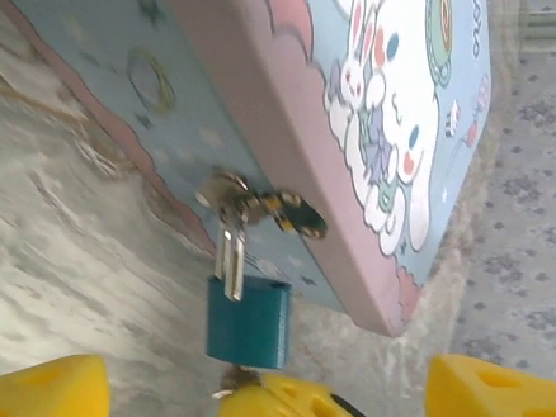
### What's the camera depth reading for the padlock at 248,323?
13.0 centimetres.

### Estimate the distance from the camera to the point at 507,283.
66.4 centimetres.

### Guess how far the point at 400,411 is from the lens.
50.8 centimetres.

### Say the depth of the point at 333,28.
10.7 centimetres.

